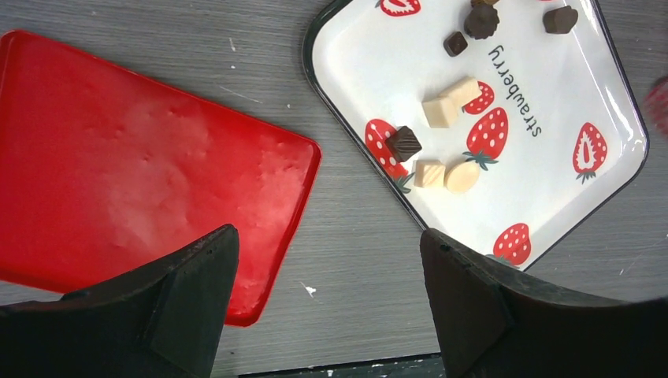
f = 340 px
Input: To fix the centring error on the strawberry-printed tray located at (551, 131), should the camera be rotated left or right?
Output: right
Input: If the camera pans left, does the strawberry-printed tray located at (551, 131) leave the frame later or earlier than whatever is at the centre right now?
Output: earlier
